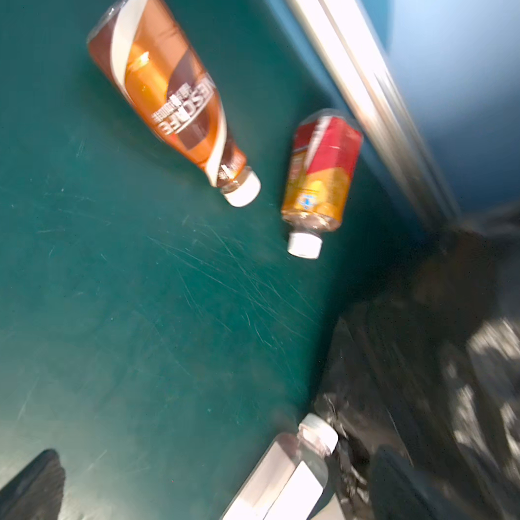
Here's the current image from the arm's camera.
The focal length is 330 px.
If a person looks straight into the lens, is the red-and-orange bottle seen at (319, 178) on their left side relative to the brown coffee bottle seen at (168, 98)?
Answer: Yes
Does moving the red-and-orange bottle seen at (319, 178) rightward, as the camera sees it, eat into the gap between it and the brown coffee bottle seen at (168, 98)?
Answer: No
